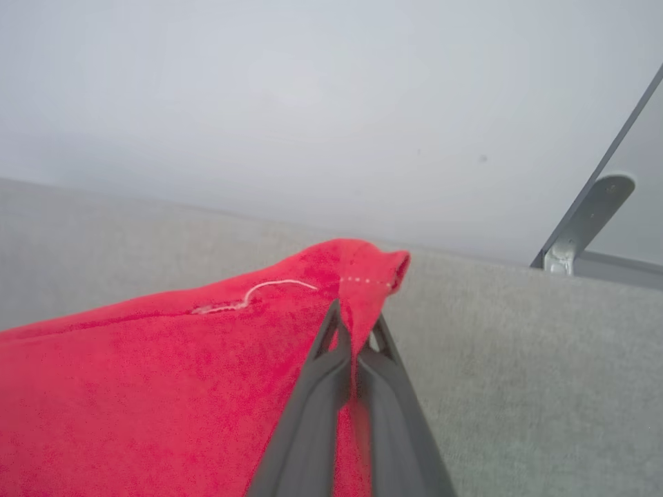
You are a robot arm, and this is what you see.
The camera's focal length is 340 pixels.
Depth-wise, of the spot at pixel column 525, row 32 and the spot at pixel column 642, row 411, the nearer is the spot at pixel column 642, row 411.
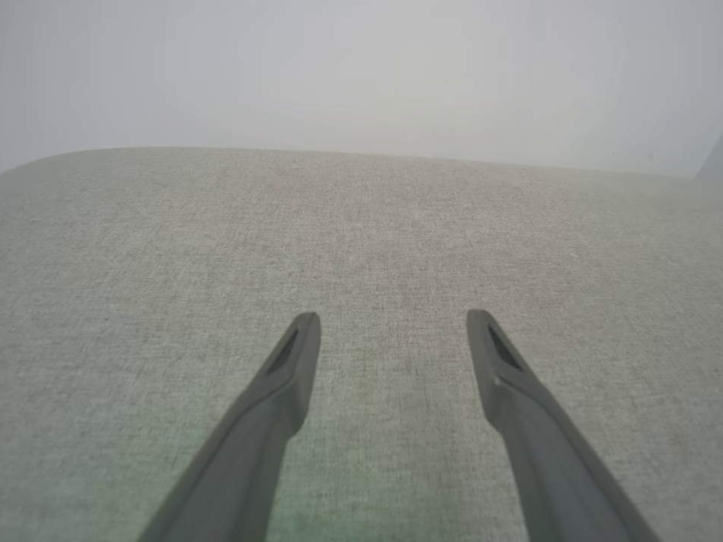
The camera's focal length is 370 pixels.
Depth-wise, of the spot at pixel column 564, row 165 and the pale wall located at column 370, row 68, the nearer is the pale wall located at column 370, row 68.
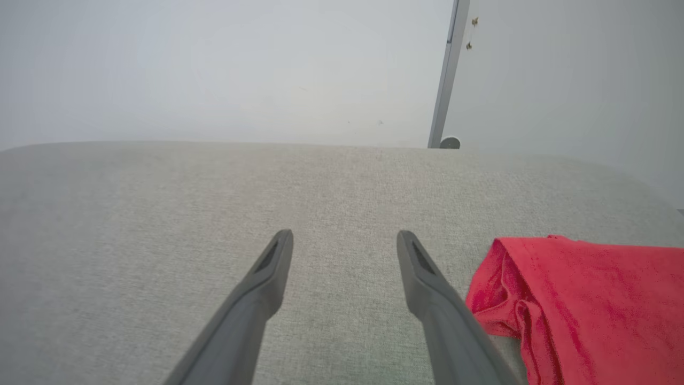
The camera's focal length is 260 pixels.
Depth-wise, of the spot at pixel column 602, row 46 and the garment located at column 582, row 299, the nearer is the garment located at column 582, row 299.
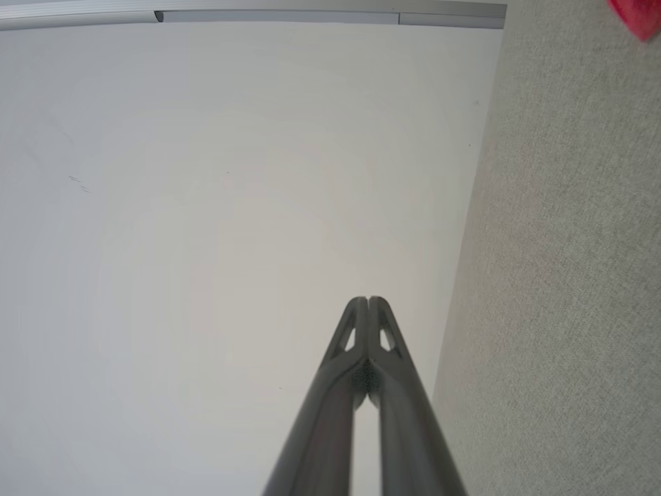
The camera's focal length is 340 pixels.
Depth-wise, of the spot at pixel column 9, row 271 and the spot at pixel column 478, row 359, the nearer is the spot at pixel column 478, row 359.
